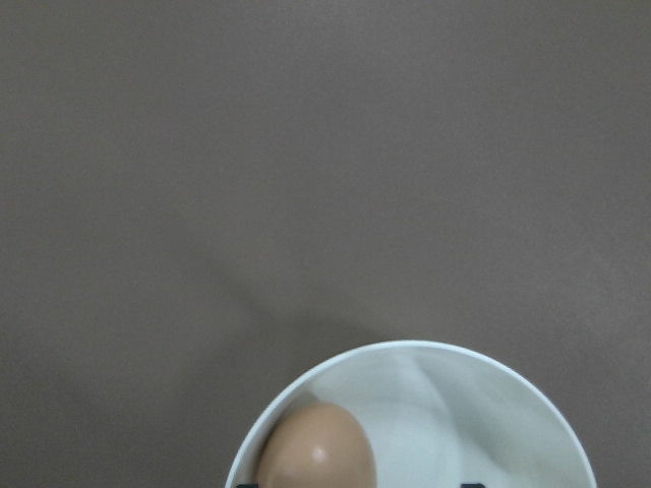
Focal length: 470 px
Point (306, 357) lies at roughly 19.1 centimeters from the camera.
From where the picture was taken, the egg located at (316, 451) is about 15.5 centimeters away.
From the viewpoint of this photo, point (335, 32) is 19.6 centimeters away.
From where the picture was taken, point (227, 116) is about 19.3 centimeters away.
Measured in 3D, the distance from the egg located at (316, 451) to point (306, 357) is 4.2 centimeters.
